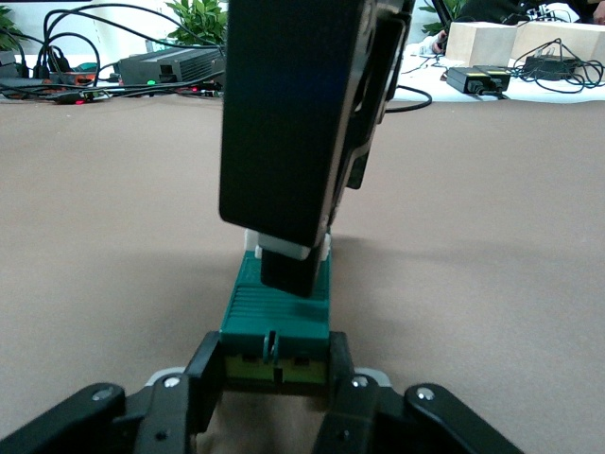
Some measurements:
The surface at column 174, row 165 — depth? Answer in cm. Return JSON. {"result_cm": 36.8}
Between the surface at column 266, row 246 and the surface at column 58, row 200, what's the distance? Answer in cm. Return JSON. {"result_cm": 25.8}
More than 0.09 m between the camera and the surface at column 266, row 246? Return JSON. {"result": true}
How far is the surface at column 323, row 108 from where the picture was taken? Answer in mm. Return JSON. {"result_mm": 98}
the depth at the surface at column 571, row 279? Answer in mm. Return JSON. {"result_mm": 212}
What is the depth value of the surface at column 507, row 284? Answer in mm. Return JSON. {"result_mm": 209}
